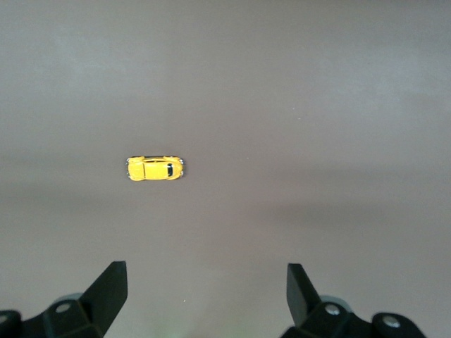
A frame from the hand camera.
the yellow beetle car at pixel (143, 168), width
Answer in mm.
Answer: Around 44 millimetres.
